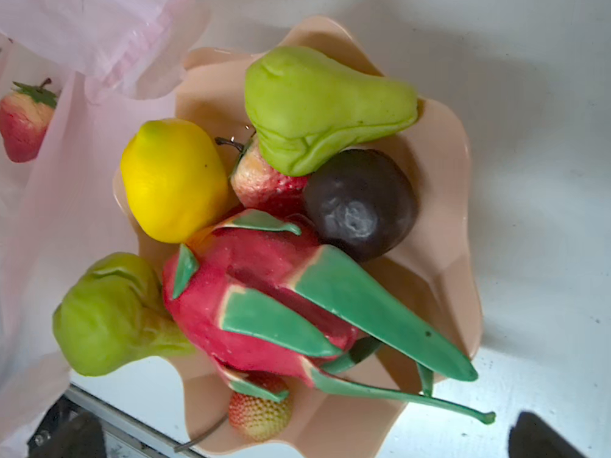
1. Say whether the surface at (x=86, y=279) is located less than 0.6 m from the camera that shot this. Answer yes or no.
yes
2. Depth of the surface at (x=306, y=173) from the viewer? [metres] No need to be exact. Leave out the unit.
0.23
3. the depth at the surface at (x=596, y=156)? [metres] No need to be exact. Leave out the unit.
0.23
